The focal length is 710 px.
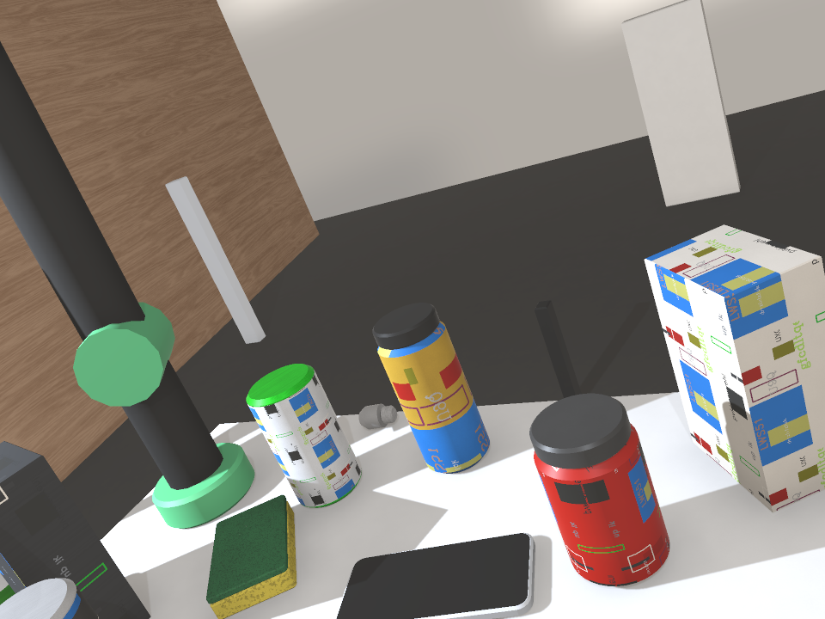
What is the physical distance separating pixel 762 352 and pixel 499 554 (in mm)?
225

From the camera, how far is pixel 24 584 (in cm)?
53.0

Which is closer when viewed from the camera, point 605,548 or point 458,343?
point 605,548

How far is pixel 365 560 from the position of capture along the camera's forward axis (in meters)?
0.55

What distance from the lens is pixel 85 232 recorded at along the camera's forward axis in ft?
2.06

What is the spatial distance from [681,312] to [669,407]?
0.16m

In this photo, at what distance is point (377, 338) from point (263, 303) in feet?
12.81

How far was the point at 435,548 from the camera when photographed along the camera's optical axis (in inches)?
21.06

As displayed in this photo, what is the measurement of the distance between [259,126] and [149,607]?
15.877 feet

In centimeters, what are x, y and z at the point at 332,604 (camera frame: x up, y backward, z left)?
(-22.2, -53.4, 6.0)

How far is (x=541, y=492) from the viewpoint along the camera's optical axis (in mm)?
562

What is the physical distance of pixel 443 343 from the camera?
588mm

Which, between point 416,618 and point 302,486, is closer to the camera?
point 416,618

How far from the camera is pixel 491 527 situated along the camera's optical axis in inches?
21.51

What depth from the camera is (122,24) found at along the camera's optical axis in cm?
401.5

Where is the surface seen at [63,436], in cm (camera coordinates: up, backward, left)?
(-55.5, -310.2, 152.9)

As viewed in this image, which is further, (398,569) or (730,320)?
(398,569)
